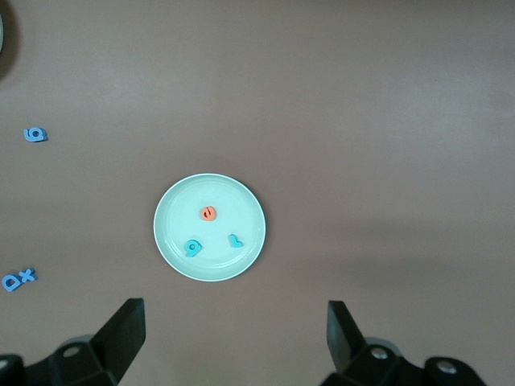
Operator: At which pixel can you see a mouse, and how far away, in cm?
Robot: The camera can't see the mouse from here.
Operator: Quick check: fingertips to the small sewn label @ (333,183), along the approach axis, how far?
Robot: This image doesn't seem to have a small sewn label in it.
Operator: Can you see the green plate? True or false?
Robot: True.
